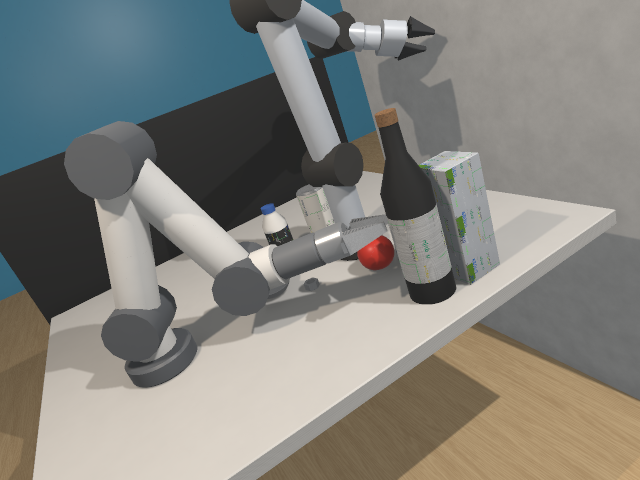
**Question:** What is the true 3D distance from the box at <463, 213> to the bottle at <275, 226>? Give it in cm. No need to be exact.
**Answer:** 44 centimeters.

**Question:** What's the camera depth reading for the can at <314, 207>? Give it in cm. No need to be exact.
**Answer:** 105 centimeters.

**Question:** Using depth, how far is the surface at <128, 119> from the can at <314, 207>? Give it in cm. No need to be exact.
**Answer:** 323 centimeters.

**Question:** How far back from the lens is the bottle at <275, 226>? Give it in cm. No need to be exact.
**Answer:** 100 centimeters.

